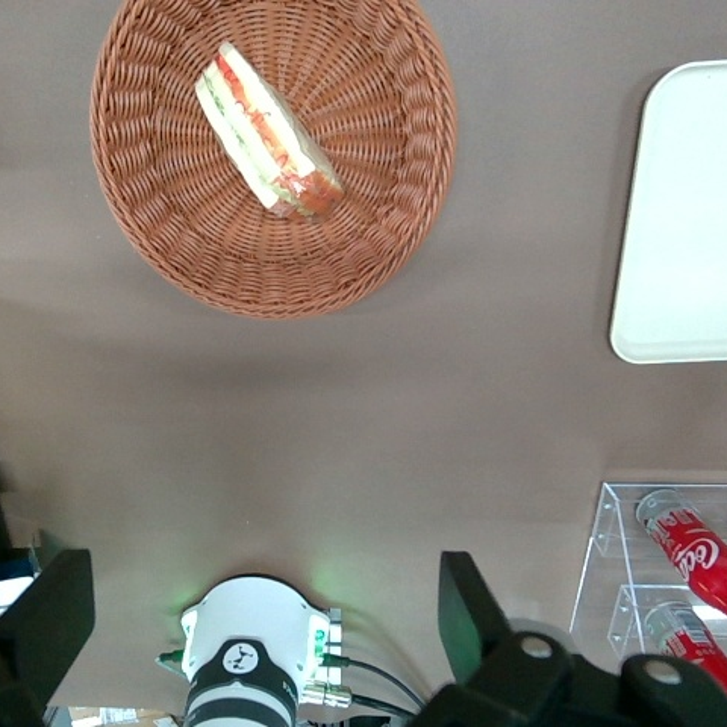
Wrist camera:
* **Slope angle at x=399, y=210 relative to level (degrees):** 59
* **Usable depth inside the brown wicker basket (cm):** 4
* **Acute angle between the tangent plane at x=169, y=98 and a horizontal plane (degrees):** 1
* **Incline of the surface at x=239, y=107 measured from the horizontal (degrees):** 43
